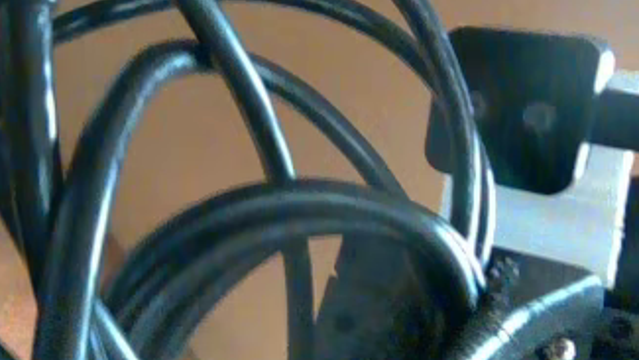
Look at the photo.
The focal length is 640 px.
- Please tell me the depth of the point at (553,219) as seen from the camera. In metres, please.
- 0.183 m.
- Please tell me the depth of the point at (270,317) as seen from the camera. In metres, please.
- 0.863 m.
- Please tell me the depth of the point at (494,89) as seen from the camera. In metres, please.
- 0.187 m.
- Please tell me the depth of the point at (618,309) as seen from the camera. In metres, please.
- 0.175 m.
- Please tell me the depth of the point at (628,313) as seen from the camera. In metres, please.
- 0.174 m.
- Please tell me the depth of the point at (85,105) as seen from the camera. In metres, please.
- 0.860 m.
